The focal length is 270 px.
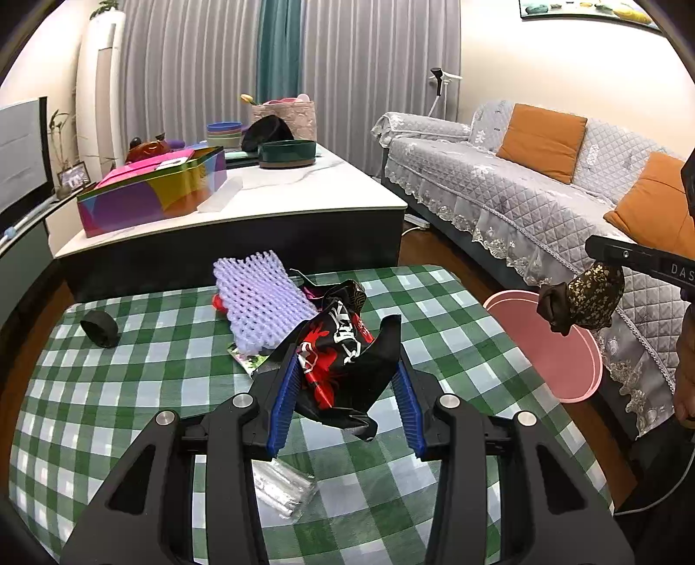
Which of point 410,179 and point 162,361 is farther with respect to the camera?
point 410,179

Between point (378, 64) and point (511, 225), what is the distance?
5.964 ft

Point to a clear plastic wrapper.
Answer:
[282,487]

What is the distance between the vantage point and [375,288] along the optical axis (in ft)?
1.188

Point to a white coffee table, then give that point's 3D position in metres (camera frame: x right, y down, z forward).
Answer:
[304,191], at (-0.066, -0.142, 0.394)

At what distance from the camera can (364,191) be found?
1.333 feet

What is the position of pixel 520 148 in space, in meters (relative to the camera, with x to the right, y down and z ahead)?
(0.926, -0.723, 1.080)

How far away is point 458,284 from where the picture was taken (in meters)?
0.375

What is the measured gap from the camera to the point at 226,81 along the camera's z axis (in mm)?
1402

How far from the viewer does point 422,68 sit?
166.1 cm

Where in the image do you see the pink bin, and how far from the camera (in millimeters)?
(552, 357), 401 millimeters

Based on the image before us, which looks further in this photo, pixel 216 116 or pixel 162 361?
pixel 216 116

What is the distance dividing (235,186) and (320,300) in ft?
0.873

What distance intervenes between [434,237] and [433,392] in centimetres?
122.5

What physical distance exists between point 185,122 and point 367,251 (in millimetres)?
2054

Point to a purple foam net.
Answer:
(261, 300)

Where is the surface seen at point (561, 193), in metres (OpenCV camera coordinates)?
(0.715, -0.300, 0.641)

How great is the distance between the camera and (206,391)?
8.49 inches

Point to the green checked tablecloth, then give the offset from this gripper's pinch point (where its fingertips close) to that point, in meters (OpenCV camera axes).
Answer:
(130, 391), offset (-0.228, 0.079, 0.064)

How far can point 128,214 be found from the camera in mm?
282

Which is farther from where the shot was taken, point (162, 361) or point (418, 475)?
point (162, 361)

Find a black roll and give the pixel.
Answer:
(100, 328)

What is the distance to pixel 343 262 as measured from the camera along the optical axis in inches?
15.09
